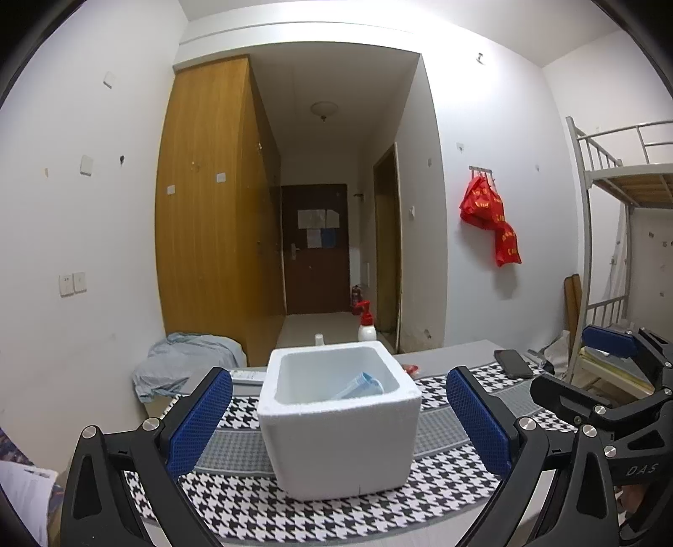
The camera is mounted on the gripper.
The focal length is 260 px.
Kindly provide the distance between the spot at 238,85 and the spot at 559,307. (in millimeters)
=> ~3113 mm
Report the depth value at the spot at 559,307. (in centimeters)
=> ~169.9 cm
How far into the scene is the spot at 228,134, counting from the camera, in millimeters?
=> ~1309 mm
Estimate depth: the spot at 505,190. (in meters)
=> ~1.465 m
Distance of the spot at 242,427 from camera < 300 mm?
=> no
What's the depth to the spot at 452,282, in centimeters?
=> ~152.3 cm
